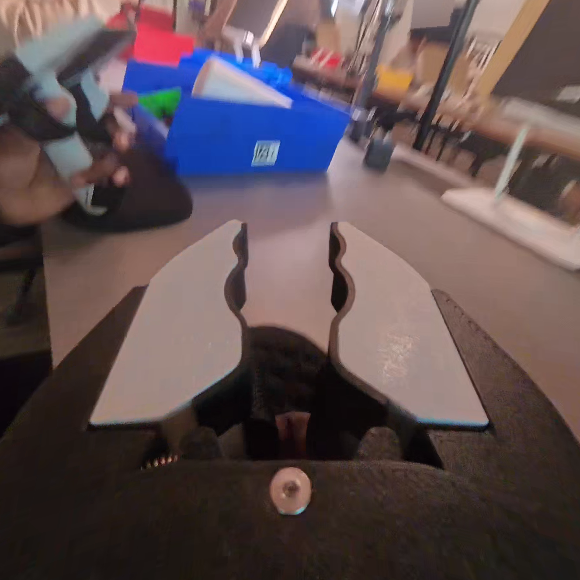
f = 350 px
Input: Is pixel (1,385) more distant from the camera than 20 cm?
Output: yes
Input: What depth would a depth sensor at the camera report for pixel (23,163) (cm)? A rough figure will do. Number only.
Output: 27
Input: Tell me the distance from the viewpoint to pixel (418,46). (Unit: cm) A rough figure will do. Number only.
Output: 259
Input: Find the depth of pixel (222,217). (Unit: cm) A rough figure will do. Number only.
Output: 38
Input: Checking: how far is pixel (142,122) from my camera right now (cm)? A rough figure will do. Number only.
Output: 45
